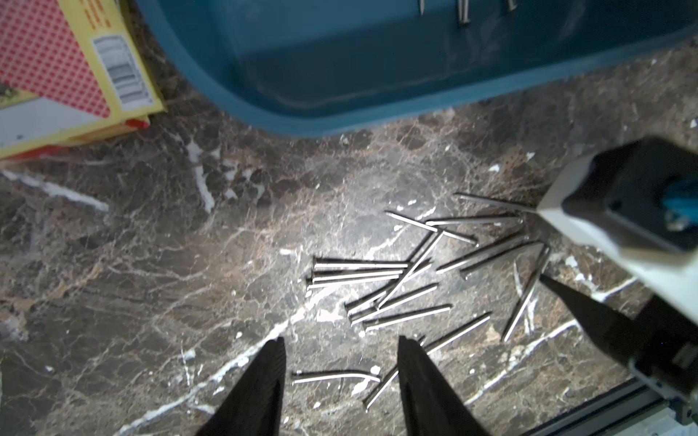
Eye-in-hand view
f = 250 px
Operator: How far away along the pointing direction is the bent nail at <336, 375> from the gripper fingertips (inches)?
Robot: 2.1 inches
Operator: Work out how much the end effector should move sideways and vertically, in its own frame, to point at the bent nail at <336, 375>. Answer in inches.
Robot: left: 0.2 inches, down: 4.1 inches
